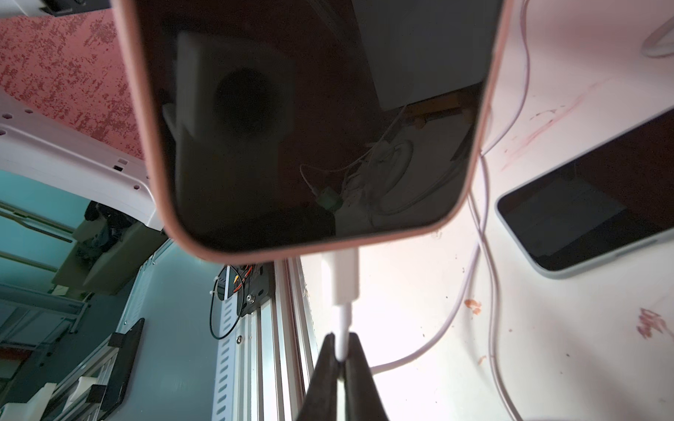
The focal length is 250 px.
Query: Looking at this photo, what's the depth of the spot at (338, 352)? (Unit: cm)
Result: 8.3 cm
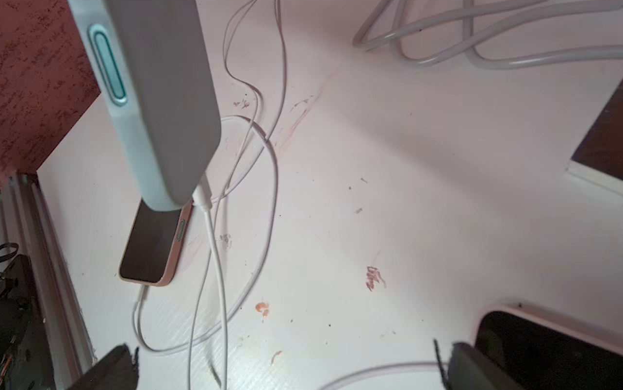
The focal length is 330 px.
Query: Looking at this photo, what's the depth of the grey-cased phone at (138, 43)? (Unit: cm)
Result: 9.0 cm
